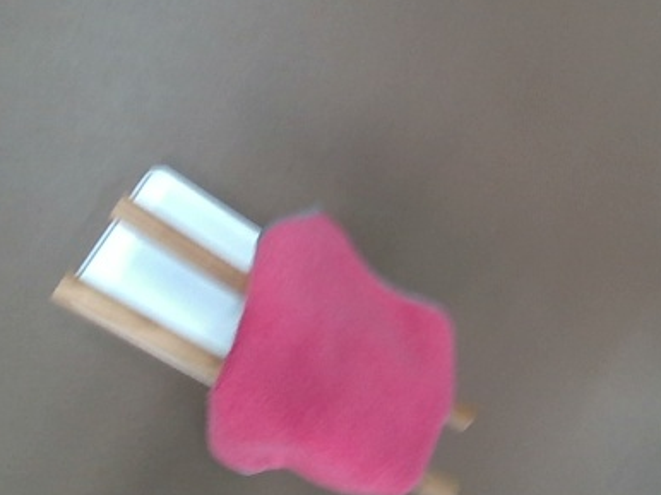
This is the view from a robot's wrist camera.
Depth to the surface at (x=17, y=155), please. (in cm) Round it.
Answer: 42 cm
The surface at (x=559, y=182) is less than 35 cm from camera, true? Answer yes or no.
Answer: no
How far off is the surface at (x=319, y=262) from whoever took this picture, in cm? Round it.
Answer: 37 cm
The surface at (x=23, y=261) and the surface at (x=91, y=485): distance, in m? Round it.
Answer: 0.16 m
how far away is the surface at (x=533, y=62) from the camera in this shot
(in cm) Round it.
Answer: 49 cm
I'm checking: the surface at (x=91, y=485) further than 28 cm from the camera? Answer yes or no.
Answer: yes
